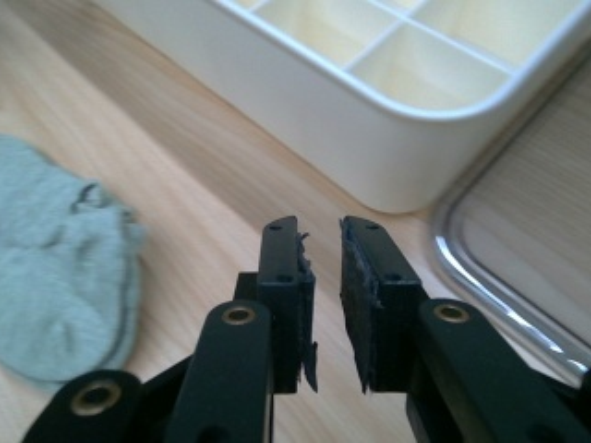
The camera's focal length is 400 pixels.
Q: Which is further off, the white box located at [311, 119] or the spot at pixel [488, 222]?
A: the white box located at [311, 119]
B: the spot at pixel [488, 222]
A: B
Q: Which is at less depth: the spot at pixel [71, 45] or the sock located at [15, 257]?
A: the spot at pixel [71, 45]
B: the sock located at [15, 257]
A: B
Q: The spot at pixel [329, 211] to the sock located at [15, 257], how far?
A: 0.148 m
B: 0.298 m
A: A
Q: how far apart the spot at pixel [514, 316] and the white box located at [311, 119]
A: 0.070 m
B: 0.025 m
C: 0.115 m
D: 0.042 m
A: C
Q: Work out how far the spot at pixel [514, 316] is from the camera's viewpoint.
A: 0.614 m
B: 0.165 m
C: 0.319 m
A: B
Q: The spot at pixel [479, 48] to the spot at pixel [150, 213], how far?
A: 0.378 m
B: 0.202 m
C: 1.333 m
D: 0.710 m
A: B
